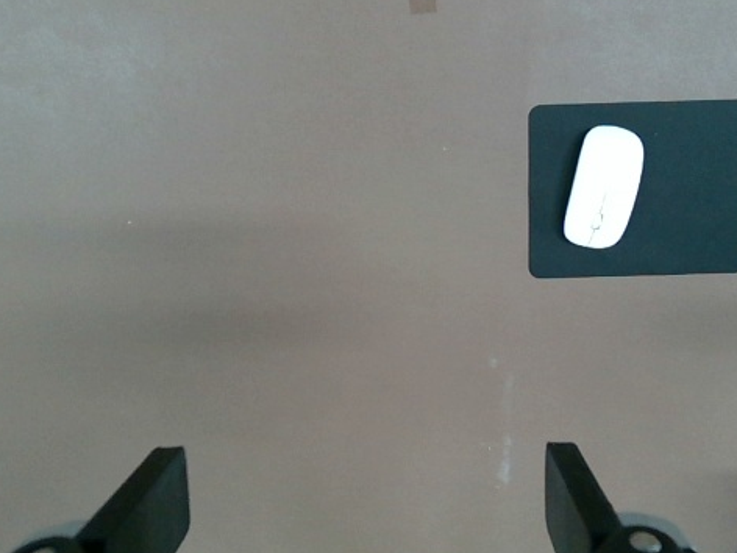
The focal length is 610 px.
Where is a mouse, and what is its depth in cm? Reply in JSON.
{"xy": [612, 153], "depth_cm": 54.8}
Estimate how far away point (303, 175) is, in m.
0.57
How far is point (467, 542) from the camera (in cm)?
63.5
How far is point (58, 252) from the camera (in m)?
0.59
